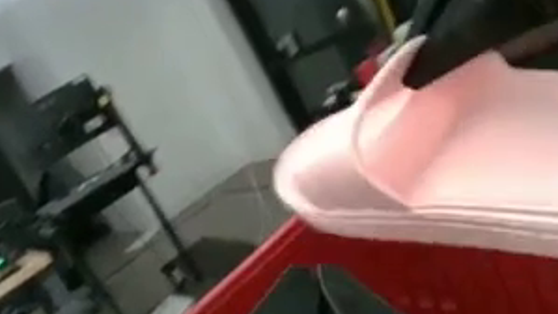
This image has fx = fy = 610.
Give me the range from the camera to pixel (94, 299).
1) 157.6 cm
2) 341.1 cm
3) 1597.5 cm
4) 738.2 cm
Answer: 2)
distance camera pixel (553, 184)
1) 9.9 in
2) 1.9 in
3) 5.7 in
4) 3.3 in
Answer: 1)
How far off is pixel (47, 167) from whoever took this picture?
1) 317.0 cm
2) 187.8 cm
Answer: 1)
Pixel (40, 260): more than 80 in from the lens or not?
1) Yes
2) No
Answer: 1)
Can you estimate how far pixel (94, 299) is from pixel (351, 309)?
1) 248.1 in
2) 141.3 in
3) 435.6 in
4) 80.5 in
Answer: 2)
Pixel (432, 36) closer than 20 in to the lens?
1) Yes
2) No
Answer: 1)
